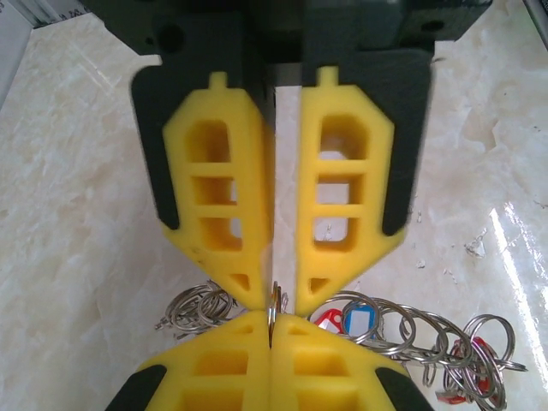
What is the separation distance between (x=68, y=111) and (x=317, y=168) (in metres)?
0.508

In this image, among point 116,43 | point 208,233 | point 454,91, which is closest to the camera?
point 208,233

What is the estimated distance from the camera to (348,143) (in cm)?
8.8

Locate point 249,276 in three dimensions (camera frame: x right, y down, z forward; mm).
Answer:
(-5, 18, 89)

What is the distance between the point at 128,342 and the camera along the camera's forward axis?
30.6cm

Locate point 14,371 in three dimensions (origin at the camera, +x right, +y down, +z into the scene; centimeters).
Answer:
(-24.7, 15.9, 32.6)

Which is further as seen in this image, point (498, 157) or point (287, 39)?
point (498, 157)

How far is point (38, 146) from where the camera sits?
458 millimetres

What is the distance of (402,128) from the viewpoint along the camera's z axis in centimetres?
7.0

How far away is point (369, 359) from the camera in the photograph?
6.7cm

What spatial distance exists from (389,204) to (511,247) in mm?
236

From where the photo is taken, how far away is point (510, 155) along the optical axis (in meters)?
0.279

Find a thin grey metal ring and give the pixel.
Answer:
[274, 306]

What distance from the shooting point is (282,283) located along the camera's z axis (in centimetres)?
28.9

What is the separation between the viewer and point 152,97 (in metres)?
0.075

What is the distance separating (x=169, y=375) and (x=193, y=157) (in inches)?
1.87

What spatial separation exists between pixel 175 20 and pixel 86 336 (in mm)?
334
